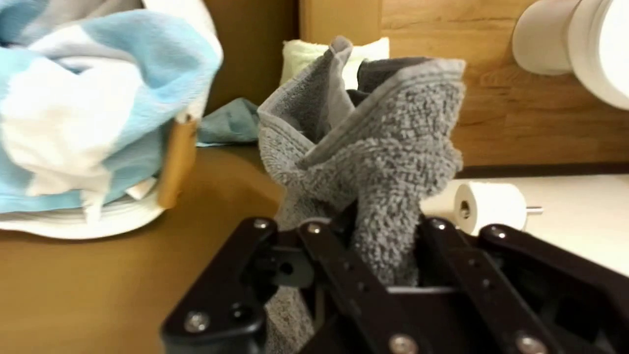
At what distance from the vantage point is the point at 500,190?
2.564 ft

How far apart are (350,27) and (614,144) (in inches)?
54.52

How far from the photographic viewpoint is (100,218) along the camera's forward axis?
0.456 m

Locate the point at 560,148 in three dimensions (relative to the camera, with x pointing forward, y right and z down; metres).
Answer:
(1.310, 0.887, -0.107)

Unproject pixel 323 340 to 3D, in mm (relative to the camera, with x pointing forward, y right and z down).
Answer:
(81, 1, 37)

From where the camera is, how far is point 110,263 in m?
0.454

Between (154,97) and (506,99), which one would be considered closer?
(154,97)

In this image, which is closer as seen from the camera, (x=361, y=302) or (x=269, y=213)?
(x=361, y=302)

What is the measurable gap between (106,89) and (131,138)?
0.168ft

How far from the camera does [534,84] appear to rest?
4.017 feet

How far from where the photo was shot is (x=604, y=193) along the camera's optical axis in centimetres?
116.3

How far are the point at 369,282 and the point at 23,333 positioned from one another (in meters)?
0.462

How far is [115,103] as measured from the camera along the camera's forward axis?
13.51 inches

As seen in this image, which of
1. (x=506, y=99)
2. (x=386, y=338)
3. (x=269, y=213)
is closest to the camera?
(x=386, y=338)

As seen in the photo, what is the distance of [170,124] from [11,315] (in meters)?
0.276

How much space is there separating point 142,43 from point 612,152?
62.86 inches

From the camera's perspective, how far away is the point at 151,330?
39.1 centimetres

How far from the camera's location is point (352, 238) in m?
0.122

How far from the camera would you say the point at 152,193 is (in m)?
0.471

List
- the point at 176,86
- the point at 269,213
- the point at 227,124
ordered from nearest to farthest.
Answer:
1. the point at 176,86
2. the point at 269,213
3. the point at 227,124

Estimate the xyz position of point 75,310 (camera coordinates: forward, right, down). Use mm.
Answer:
(406, -270, 149)

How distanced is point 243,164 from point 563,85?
46.43 inches
